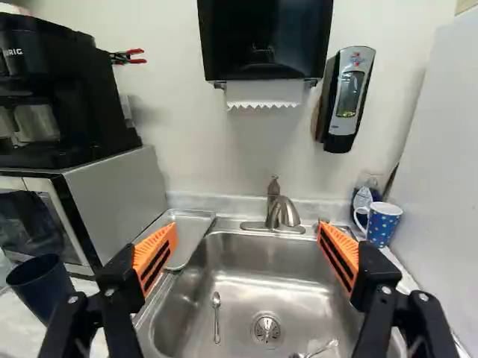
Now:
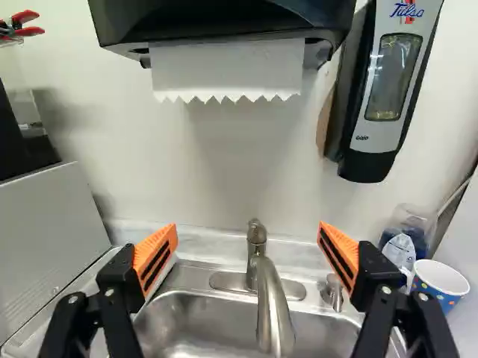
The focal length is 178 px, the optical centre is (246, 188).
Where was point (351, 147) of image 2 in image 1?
[329, 132]
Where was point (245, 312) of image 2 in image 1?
[266, 242]
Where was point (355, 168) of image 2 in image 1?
[332, 144]
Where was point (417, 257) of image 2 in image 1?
[373, 200]
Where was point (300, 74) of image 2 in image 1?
[301, 94]
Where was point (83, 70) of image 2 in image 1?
[159, 84]
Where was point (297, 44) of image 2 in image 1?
[301, 81]
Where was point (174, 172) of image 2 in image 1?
[215, 153]
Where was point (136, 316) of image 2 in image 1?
[198, 241]
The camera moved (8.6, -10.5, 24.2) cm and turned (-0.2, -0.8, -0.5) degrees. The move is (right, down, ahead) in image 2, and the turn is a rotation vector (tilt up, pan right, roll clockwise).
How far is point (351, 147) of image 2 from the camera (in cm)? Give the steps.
In image 1: (329, 132)
Lens distortion: small
Without the rotation = (329, 132) rotated by (0.2, 0.8, 0.5) degrees = (333, 132)
Shift in x = 333 - 351 = -18 px
Pixels from centre = 333 - 246 = 87 px
Depth = (focal length × move right - pixels from centre × move ahead) / shift = (178 × 8.6 - 87 × 24.2) / (-18) = (1530.8 - 2105.4) / (-18) = -574.6 / (-18) = 31.9 cm
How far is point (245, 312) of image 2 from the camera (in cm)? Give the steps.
In image 1: (266, 242)
Lens distortion: small
Without the rotation = (266, 242) rotated by (0.2, 0.8, 0.5) degrees = (268, 242)
Shift in y = 242 - 312 = -70 px
Pixels from centre = 242 - 188 = 54 px
Depth = (focal length × move down - pixels from centre × move ahead) / shift = (178 × (-10.5) - 54 × 24.2) / (-70) = (-1869 - 1306.8) / (-70) = -3175.8 / (-70) = 45.4 cm
